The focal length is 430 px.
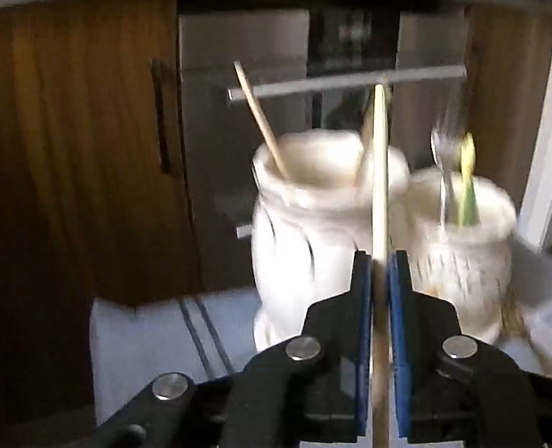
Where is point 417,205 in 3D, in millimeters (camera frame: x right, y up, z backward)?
(92, 11, -268)

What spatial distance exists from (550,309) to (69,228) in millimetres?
584

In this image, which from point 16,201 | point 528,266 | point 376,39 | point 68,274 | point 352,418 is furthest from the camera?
point 376,39

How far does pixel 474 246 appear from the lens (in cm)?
23.1

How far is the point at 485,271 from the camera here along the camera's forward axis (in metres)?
0.239

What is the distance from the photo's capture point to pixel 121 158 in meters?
0.548

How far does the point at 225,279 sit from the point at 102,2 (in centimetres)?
47.9

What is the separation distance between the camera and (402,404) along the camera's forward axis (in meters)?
0.072

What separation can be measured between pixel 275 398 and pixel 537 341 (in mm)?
312

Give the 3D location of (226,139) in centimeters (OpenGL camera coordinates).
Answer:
(-7.4, 12.1, -61.7)

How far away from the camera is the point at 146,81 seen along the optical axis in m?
0.517

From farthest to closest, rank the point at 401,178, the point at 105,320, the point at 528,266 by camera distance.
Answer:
the point at 528,266
the point at 105,320
the point at 401,178

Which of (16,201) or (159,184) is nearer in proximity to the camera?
(16,201)

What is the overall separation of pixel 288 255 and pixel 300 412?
0.150 metres

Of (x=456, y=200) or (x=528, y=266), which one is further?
(x=528, y=266)

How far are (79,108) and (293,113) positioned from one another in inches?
12.79

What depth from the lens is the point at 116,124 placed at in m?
0.523

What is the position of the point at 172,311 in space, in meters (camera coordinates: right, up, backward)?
(-0.089, -0.075, -0.349)

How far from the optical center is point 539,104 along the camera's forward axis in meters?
1.020

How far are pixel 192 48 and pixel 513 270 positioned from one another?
471 mm

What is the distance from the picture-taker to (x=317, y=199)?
20.1 cm

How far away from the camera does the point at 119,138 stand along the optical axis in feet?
1.750

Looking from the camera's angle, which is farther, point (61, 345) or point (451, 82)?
point (451, 82)
